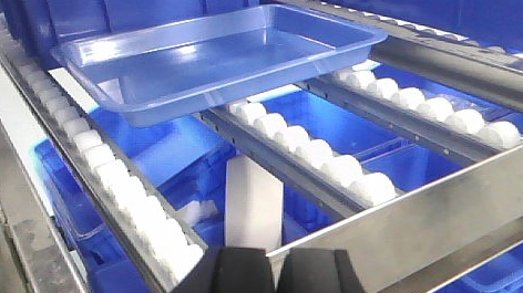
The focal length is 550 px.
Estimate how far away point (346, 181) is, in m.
0.416
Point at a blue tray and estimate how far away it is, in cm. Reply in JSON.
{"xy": [153, 75], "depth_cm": 61.3}
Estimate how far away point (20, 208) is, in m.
0.342
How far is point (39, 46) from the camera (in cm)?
69.6
